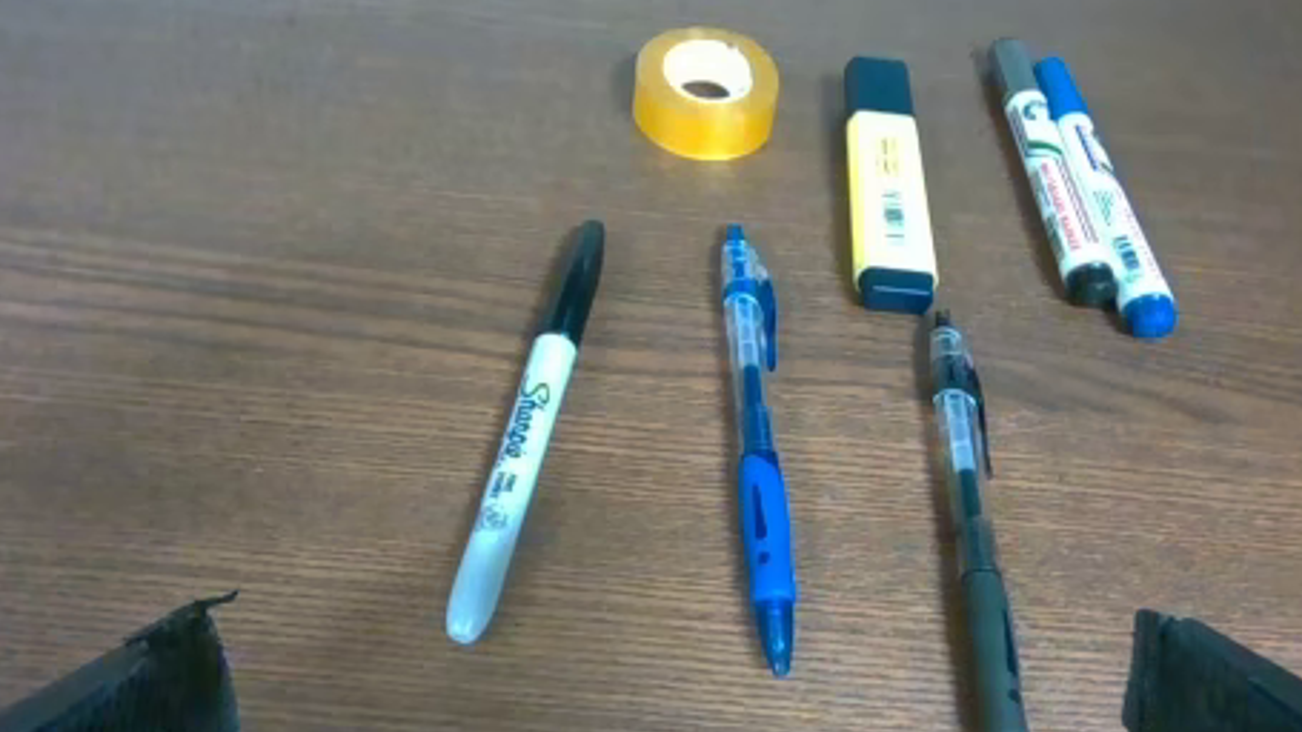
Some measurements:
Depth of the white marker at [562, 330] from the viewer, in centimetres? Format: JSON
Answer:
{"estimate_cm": 26.4}
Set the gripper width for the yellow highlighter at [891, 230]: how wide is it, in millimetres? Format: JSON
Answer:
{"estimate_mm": 25}
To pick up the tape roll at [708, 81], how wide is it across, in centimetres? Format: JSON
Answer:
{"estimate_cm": 5.1}
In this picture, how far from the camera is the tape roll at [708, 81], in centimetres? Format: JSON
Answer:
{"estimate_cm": 34.7}
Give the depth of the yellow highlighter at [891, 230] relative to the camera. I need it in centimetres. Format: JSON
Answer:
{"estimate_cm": 29.9}
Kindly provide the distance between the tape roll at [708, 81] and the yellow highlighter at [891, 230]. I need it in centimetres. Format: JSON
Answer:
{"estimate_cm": 9.6}
